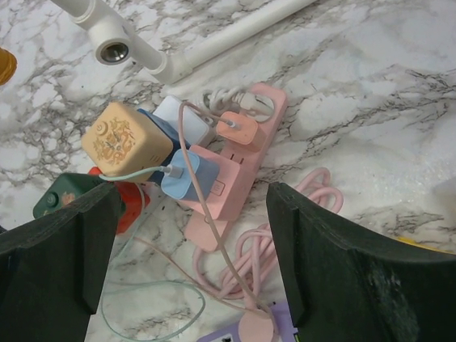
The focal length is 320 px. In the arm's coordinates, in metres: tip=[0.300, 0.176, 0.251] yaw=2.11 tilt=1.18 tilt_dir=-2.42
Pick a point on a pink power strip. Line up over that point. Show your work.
Pink power strip: at (237, 190)
Spot straight below the gripper: (284, 217)
Error right in the image ≈ -0.032 m
Error up in the image ≈ 0.024 m
Image right, in the arm's axes = (cos(yaw), sin(yaw)) = (cos(2.11), sin(2.11)) = (-0.513, 0.858)
Image up, in the arm's axes = (-sin(yaw), cos(yaw)) = (-0.858, -0.513)
Move = error right × image right + error up × image up = -0.032 × (-0.513, 0.858) + 0.024 × (-0.858, -0.513) = (-0.004, -0.040) m
New position = tip + move = (0.300, 0.176) + (-0.004, -0.040) = (0.296, 0.136) m
Length of the move = √((-0.004)² + (-0.040)²) = 0.040 m
Already lined up (within 0.02 m)? 0.040 ≥ 0.02, so no
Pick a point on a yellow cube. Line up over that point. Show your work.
Yellow cube: at (124, 141)
Spot straight below the gripper: (284, 217)
Error right in the image ≈ -0.109 m
Error up in the image ≈ 0.062 m
Image right, in the arm's axes = (cos(yaw), sin(yaw)) = (cos(2.11), sin(2.11)) = (-0.513, 0.858)
Image up, in the arm's axes = (-sin(yaw), cos(yaw)) = (-0.858, -0.513)
Move = error right × image right + error up × image up = -0.109 × (-0.513, 0.858) + 0.062 × (-0.858, -0.513) = (0.003, -0.125) m
New position = tip + move = (0.300, 0.176) + (0.003, -0.125) = (0.303, 0.051) m
Length of the move = √(0.003² + (-0.125)²) = 0.125 m
Already lined up (within 0.02 m)? 0.125 ≥ 0.02, so no
